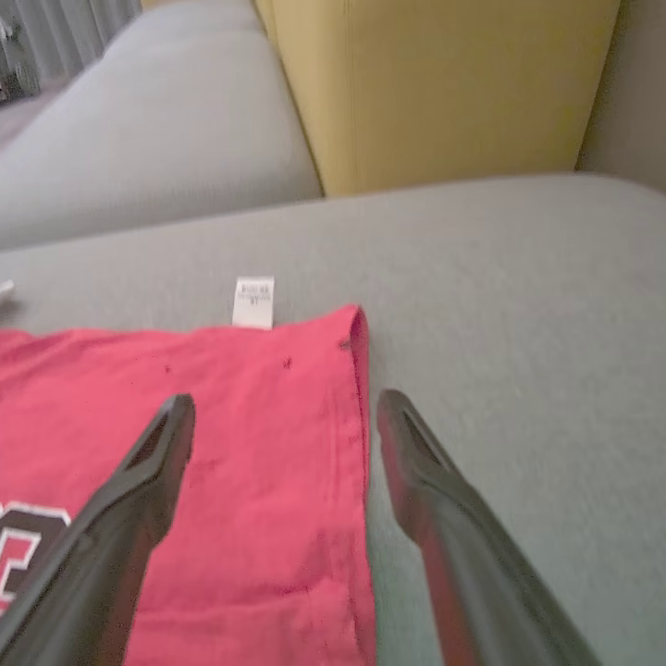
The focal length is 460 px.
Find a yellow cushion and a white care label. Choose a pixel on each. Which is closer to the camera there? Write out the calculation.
Yellow cushion: pixel (445, 86), depth ~ 47.9 cm
White care label: pixel (255, 288), depth ~ 30.2 cm
Depths: 30.2 < 47.9
Closer to the camera: white care label
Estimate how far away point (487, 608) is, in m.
0.062
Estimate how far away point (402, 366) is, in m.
0.264
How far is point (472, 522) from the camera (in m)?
0.074
